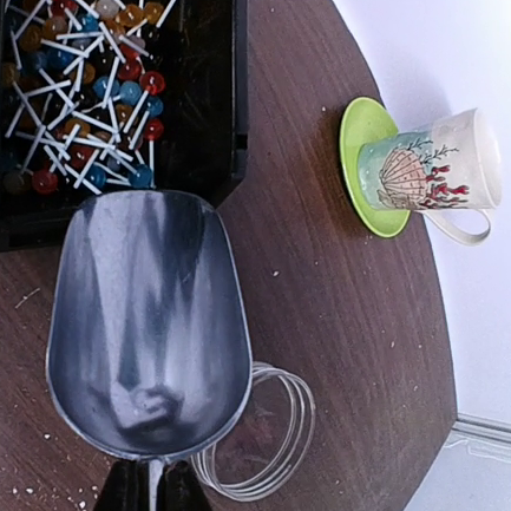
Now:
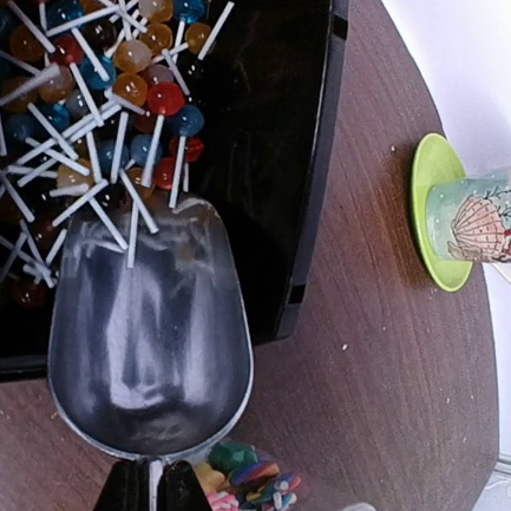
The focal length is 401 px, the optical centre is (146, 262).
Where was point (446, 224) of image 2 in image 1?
[375, 175]
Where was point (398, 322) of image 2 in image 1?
[330, 260]
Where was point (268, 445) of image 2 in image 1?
hidden
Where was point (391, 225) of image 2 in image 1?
[320, 174]
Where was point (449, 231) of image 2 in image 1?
[377, 181]
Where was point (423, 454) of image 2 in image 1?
[369, 393]
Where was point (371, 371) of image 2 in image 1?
[304, 300]
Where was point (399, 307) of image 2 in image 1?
[331, 246]
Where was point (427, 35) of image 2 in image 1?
[365, 14]
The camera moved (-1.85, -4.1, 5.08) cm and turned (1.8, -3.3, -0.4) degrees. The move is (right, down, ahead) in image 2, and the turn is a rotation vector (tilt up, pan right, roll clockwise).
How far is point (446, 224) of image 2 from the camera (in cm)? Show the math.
Same point in image 1: (375, 175)
Lens distortion: too large to triangulate
Depth by eye ≈ 28.4 cm
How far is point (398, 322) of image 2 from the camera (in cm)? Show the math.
Same point in image 1: (330, 260)
Lens distortion: too large to triangulate
Depth by eye ≈ 28.8 cm
